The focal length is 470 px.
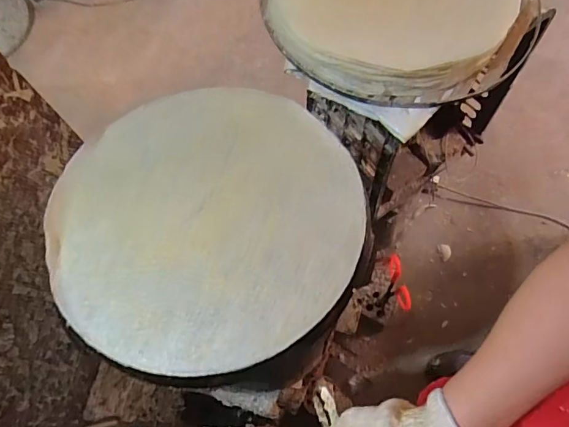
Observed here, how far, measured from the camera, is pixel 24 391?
0.808m

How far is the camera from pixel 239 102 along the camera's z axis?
65.9 cm

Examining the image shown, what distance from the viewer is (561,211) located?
4.936 feet

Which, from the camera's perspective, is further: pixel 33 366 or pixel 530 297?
pixel 33 366

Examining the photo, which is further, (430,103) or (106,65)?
(106,65)

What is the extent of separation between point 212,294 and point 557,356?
1.129 ft

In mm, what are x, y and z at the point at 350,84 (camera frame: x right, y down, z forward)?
(101, -197, 710)

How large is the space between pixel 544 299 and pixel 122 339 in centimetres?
41.9

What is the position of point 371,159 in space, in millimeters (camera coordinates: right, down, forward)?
(183, -113, 973)

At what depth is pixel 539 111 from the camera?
179.0 centimetres

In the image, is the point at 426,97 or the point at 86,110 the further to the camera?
the point at 86,110

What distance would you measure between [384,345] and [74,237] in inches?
39.16

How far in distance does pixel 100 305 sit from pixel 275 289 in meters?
0.200

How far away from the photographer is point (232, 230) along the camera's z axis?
571mm

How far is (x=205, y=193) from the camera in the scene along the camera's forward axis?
0.597 metres

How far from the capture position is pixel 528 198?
1.551 m

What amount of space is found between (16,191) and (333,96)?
0.552m

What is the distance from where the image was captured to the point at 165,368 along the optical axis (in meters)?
0.503

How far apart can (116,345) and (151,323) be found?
4.3cm

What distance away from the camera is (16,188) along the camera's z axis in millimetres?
806

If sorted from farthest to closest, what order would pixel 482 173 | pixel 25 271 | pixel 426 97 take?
pixel 482 173 → pixel 25 271 → pixel 426 97

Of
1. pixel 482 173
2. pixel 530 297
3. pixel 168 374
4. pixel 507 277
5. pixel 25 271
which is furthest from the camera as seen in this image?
pixel 482 173

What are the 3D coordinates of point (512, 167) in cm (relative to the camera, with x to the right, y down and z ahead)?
(81.9, -16.5, 163.3)
